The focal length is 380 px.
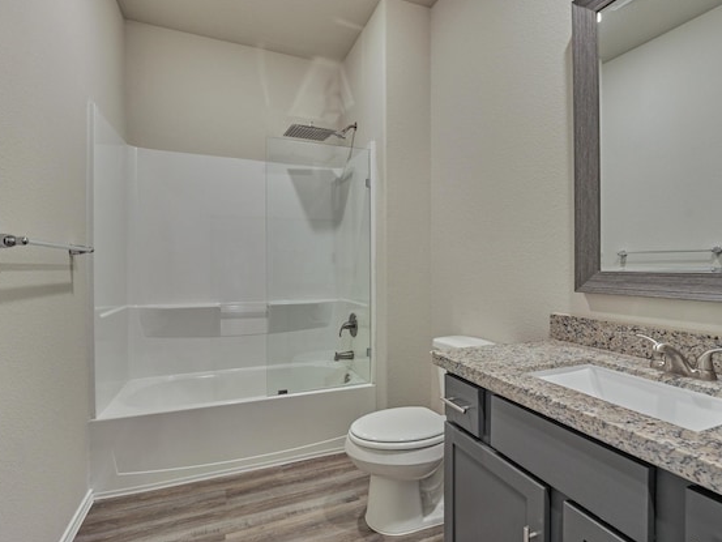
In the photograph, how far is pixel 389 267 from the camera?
2.40 meters

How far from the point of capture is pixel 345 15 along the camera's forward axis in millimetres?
2560

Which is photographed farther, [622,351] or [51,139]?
[51,139]

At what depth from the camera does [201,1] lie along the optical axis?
250 centimetres

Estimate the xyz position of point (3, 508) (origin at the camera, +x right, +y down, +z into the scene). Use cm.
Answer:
(-107, 71, 120)

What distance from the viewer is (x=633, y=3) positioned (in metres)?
1.25

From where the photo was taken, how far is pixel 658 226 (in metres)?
1.19

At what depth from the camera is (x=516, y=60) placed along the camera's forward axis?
68.0 inches

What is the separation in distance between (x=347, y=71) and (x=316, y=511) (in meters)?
3.01

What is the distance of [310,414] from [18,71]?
201 centimetres

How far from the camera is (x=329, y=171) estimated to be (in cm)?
285

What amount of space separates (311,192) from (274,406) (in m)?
1.49

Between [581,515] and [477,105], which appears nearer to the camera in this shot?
[581,515]

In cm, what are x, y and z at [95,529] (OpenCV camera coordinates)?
(-116, 113, 174)

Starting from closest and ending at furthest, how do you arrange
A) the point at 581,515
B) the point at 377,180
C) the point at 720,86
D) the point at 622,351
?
the point at 581,515, the point at 720,86, the point at 622,351, the point at 377,180

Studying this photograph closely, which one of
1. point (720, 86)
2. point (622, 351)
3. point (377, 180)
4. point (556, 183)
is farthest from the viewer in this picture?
point (377, 180)

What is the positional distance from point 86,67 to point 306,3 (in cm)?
131

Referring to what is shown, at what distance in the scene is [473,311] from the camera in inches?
81.1

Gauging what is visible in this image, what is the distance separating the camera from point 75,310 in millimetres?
1842

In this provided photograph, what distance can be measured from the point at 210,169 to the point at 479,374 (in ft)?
8.76

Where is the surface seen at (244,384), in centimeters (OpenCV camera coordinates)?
(-84, 83, 285)

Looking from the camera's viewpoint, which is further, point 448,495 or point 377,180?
point 377,180

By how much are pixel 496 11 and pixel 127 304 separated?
2.90 metres
